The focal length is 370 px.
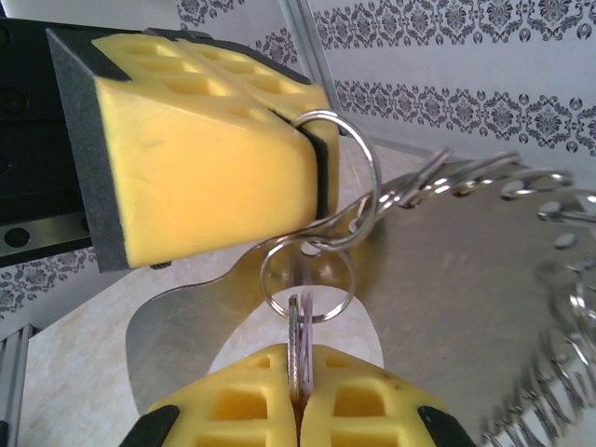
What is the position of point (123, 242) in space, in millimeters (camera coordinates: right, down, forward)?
(-33, 3, 69)

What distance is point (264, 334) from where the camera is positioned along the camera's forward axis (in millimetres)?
447

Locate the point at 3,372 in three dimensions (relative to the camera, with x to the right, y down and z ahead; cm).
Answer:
(-47.1, 23.1, 57.9)

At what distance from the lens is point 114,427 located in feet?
1.376

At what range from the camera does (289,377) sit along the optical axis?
7.4cm

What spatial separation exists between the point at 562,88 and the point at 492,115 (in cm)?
10.0

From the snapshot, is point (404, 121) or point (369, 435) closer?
point (369, 435)

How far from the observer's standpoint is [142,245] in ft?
0.218

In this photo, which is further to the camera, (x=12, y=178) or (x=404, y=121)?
(x=404, y=121)

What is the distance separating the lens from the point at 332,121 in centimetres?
6.6

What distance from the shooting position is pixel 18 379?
0.551m

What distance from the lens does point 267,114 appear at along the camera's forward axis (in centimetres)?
6.4

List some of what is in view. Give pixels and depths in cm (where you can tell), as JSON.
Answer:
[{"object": "small ring", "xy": [267, 291]}, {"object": "key", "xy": [304, 340], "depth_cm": 7.5}]

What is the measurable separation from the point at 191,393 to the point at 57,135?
0.080 metres

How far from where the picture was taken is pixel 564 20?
0.376 m

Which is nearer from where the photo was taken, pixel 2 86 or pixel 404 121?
pixel 2 86

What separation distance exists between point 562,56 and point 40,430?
2.490 feet

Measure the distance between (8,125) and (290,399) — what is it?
0.315 ft
